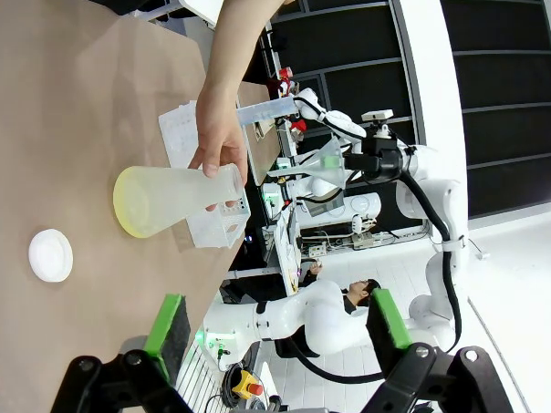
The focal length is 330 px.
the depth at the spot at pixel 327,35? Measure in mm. ~3996 mm.
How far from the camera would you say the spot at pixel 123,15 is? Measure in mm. ~464 mm.
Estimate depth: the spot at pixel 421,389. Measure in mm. ~87 mm.
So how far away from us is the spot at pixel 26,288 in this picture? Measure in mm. ~242 mm.
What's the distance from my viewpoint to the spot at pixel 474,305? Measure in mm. ~3068 mm.
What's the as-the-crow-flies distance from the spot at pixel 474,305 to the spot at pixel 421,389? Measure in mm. ~3817 mm.
